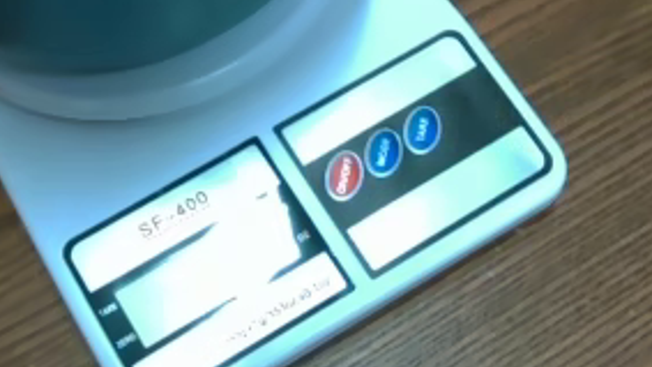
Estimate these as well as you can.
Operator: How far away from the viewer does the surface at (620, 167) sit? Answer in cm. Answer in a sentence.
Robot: Along the camera's viewing axis, the surface at (620, 167) is 25.1 centimetres out.
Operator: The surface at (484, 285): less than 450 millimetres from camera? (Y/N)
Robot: Y
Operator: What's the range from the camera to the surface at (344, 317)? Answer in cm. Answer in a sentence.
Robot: The camera is separated from the surface at (344, 317) by 21.3 centimetres.
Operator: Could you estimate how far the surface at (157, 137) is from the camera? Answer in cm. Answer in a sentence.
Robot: The camera is separated from the surface at (157, 137) by 22.9 centimetres.
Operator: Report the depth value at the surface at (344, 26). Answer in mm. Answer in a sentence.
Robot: Relative to the camera, the surface at (344, 26) sits at a depth of 248 millimetres.
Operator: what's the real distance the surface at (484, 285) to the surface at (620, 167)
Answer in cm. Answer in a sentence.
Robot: The vector from the surface at (484, 285) to the surface at (620, 167) has a length of 6.2 centimetres.
